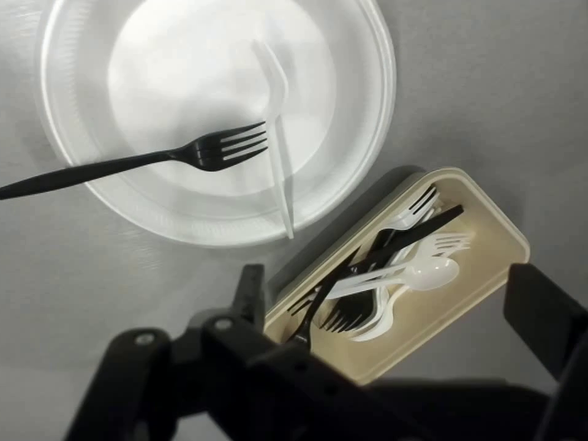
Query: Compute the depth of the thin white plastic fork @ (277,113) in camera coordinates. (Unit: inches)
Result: 12.8 in
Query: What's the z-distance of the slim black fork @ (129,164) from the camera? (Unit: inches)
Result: 12.2 in
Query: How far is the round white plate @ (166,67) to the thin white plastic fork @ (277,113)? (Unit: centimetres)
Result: 8.1 cm
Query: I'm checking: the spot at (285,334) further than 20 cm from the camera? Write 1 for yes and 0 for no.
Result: 1
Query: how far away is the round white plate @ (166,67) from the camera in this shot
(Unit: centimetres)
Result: 29.4 cm
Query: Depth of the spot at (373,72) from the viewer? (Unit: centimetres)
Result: 29.7 cm
